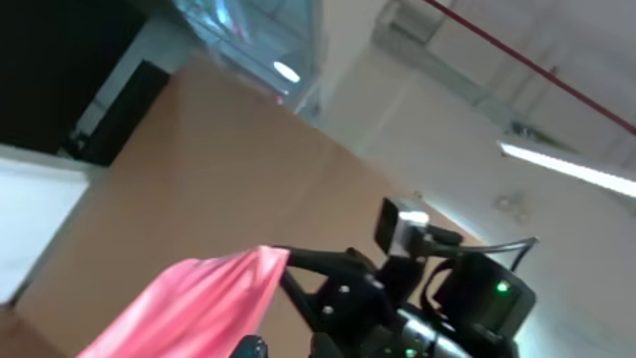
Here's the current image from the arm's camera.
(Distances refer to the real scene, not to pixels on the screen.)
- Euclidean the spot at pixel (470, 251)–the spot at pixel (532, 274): 3.49 m
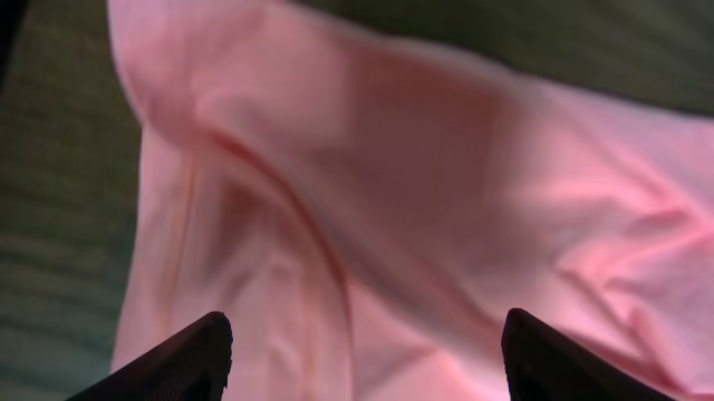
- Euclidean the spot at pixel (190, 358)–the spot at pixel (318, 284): 0.07 m
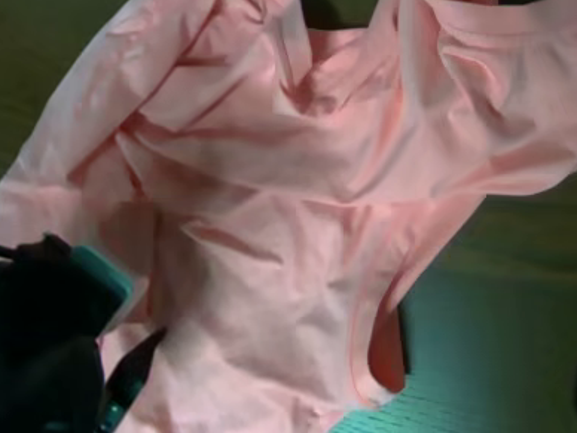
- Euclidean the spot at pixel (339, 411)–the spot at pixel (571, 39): 0.28 m
